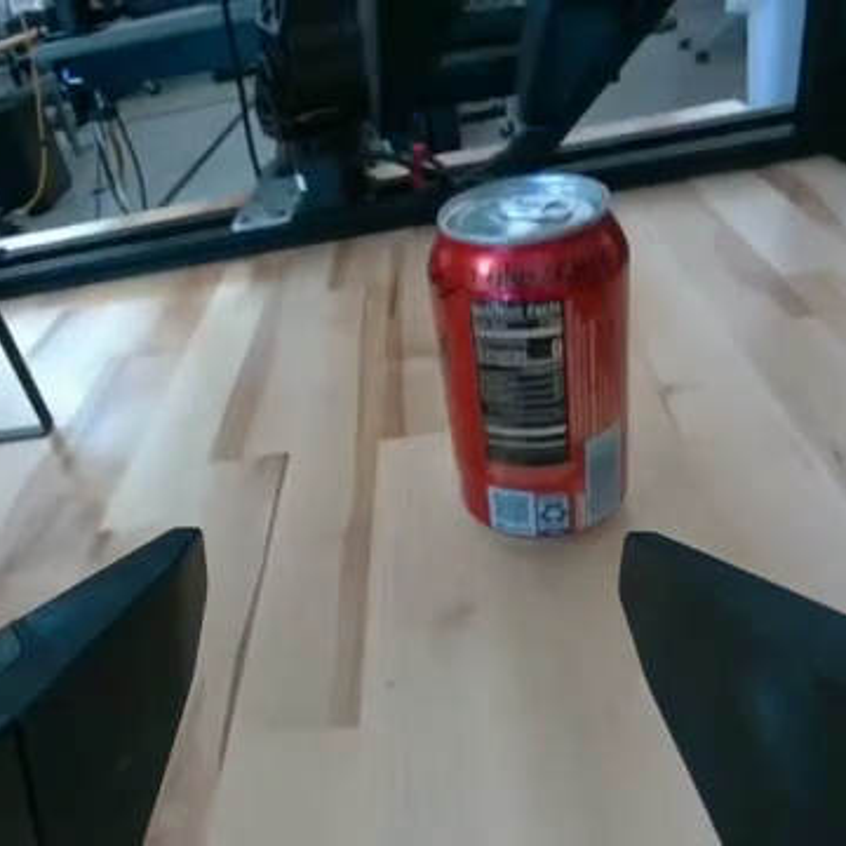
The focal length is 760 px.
Q1. length the can near (529, 266) please
I need it in mm.
A1. 124

Q2. How wide must the gripper open to fit around the can near (529, 266)? I need it in mm.
A2. 58

Q3. Camera-to-silver lid near (529, 210) range? I need it in mm.
A3. 236

Q4. How far away from the viewer does the can near (529, 266) sit? I need it in mm.
A4. 222

